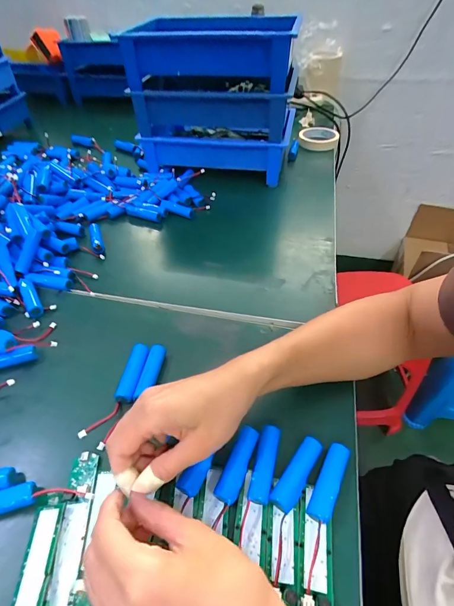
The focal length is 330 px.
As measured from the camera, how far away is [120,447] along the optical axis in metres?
0.258

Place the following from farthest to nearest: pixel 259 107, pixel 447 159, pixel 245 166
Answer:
pixel 447 159
pixel 245 166
pixel 259 107

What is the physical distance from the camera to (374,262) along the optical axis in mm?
1488

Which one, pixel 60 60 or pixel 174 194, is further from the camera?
pixel 60 60

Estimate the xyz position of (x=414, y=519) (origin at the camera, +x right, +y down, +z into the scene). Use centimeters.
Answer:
(20.1, 23.1, 35.5)

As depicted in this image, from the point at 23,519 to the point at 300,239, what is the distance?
0.501 meters

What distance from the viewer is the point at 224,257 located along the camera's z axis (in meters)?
0.526

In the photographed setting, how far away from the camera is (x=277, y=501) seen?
0.286 meters

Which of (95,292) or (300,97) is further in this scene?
(300,97)

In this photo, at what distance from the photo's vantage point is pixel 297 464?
306mm

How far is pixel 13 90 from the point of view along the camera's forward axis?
838 millimetres

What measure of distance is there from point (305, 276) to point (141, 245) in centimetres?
27.7

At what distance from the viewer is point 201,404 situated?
263 millimetres

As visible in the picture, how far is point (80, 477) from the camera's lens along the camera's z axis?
308mm

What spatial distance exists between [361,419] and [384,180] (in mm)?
859

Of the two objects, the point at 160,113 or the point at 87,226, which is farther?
the point at 160,113

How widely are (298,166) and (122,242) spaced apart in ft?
1.379

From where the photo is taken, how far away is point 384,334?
13.06 inches

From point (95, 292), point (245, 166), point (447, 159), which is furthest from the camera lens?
point (447, 159)

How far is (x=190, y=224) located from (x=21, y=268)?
0.894 feet

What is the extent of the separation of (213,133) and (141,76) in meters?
0.214

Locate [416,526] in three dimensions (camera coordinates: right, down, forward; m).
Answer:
(0.198, 0.233, 0.345)

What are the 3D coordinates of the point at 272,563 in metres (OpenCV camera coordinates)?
(0.036, 0.208, 0.265)
